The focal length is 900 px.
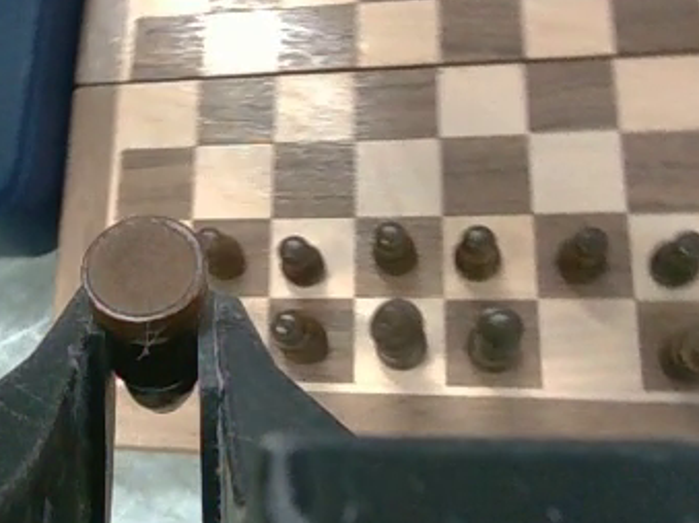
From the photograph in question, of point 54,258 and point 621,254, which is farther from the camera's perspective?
point 54,258

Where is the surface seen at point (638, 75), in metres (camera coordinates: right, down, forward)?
(0.101, -0.067, 0.333)

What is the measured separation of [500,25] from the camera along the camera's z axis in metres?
0.343

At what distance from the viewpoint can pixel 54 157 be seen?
1.115 feet

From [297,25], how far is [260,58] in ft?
0.065

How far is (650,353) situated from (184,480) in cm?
16.9

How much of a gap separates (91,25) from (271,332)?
0.152 metres

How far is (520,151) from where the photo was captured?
1.083 feet

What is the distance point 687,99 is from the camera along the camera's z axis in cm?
32.9

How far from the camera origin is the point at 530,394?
31.0 cm

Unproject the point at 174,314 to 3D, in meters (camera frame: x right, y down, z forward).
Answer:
(-0.023, 0.007, 0.115)

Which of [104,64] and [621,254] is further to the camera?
[104,64]

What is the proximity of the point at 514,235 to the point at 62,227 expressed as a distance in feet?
0.555

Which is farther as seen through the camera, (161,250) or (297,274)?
(297,274)

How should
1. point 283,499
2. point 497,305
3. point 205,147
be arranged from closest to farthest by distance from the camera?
1. point 283,499
2. point 497,305
3. point 205,147

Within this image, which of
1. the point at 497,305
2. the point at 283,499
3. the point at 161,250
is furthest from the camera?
the point at 497,305

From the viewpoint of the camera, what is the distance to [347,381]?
31.6 centimetres

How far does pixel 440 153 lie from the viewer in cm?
33.3

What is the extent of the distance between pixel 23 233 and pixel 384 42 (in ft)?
0.520

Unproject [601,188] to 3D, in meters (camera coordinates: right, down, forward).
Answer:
(0.085, -0.026, 0.324)

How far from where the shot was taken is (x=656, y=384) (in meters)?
0.308

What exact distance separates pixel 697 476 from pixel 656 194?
0.301 m

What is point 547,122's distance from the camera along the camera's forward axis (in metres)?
0.332
